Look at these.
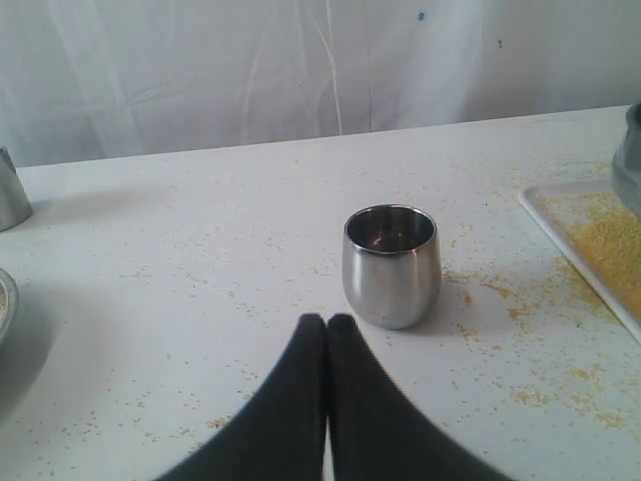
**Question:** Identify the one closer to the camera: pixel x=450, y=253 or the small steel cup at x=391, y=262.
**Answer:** The small steel cup at x=391, y=262

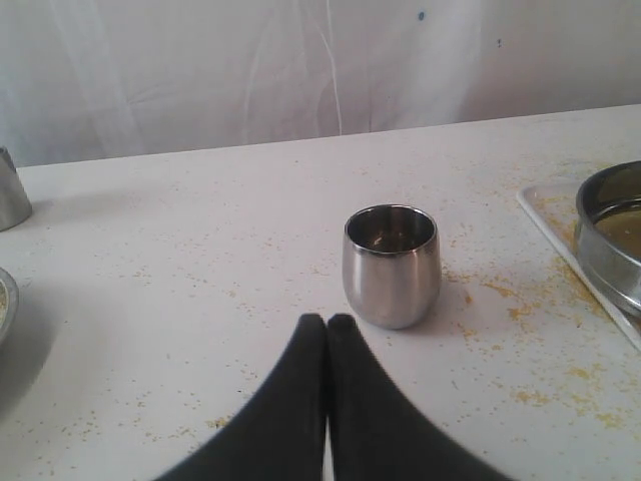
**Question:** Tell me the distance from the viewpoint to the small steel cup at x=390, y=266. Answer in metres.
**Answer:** About 0.334 m

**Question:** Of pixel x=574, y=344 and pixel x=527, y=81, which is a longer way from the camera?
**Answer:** Pixel x=527, y=81

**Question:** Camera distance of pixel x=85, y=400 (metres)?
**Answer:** About 0.334 m

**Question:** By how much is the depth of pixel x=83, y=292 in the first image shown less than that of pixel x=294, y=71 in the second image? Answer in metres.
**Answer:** 0.309 m

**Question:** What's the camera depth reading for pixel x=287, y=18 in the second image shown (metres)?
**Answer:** About 0.709 m

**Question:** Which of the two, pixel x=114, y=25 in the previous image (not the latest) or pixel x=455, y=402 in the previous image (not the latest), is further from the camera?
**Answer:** Pixel x=114, y=25 in the previous image (not the latest)

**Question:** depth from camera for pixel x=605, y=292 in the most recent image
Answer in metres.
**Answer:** About 0.386 m

